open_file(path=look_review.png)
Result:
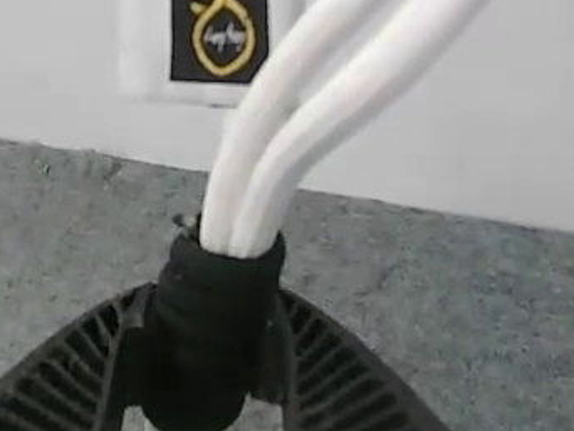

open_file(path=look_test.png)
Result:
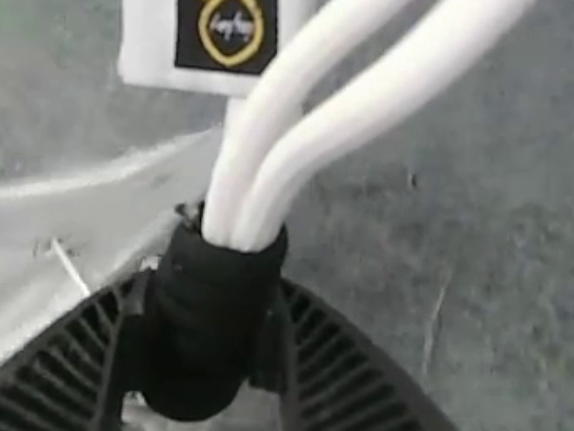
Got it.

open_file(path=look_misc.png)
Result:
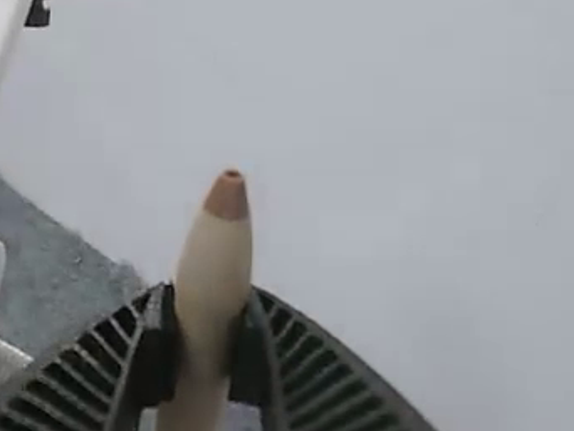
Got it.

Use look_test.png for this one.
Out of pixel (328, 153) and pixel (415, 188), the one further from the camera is pixel (415, 188).
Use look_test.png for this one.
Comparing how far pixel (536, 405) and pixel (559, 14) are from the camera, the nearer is pixel (536, 405).
